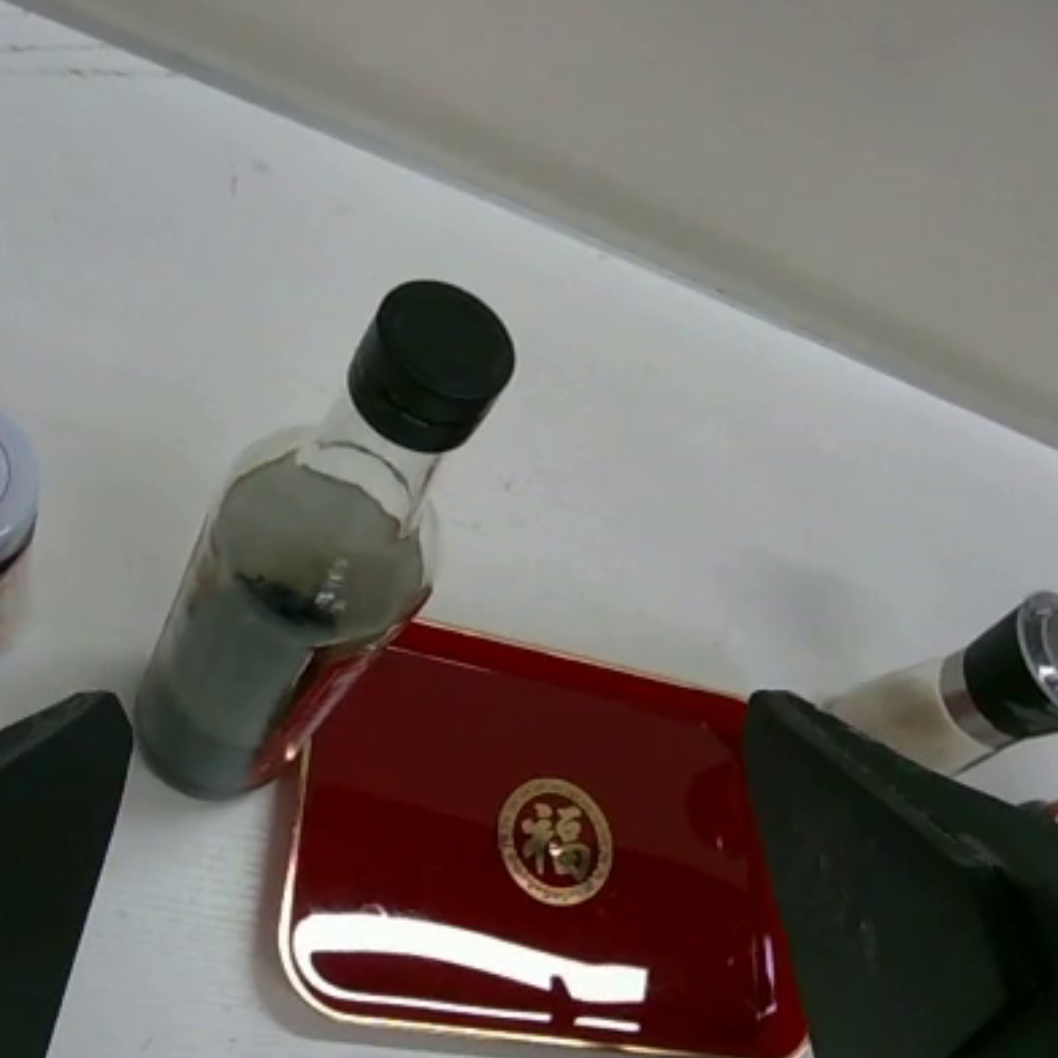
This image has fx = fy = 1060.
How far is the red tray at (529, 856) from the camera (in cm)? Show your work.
Actual size ≈ 16.8 cm
Opposite edges: (536, 1039), (579, 657)
Size in pixels = √((579 − 536)² + (1039 − 657)²) = 384 px
Distance = focal length × actual size / size in pixels = 1060 × 16.8 / 384 = 46.4 cm
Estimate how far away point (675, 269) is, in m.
0.68
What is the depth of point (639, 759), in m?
0.50
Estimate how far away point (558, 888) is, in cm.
45.0
